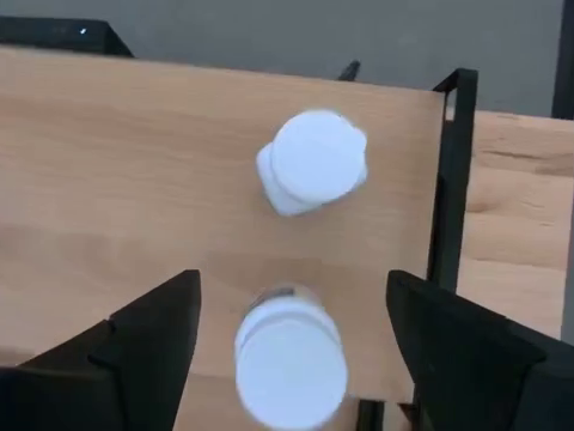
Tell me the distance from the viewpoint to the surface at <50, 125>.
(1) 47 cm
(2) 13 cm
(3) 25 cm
(3)
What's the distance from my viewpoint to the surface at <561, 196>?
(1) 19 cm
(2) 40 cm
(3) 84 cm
(2)
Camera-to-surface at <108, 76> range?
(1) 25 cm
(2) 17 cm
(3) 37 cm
(1)
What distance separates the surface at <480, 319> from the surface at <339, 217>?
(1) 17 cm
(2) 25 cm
(1)
